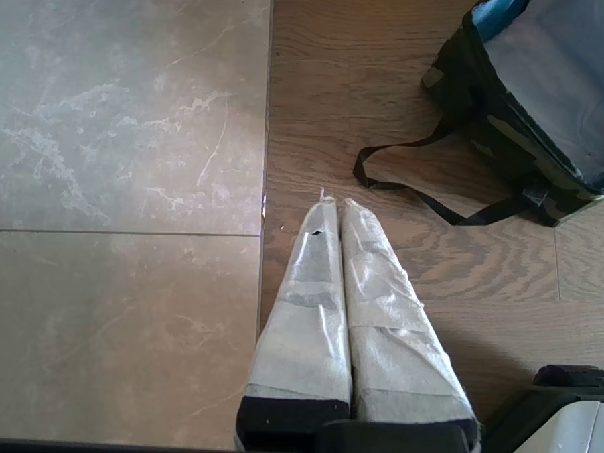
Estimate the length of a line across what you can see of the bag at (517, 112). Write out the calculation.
Actual size ≈ 26.9 cm
Edges: (454, 32), (591, 205)
Size in the image = √((591 − 454)² + (205 − 32)²) = 221 px
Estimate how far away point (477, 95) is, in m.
0.552
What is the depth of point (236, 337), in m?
0.630
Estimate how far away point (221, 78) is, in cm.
71.8
